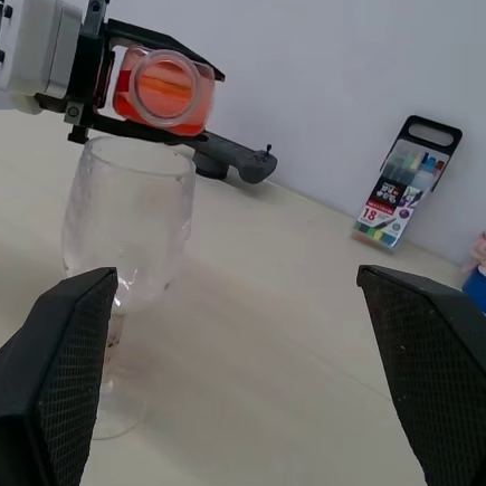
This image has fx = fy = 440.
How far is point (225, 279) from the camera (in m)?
0.464
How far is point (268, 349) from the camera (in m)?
0.379
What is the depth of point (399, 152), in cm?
64.0
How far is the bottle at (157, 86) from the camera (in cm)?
25.2
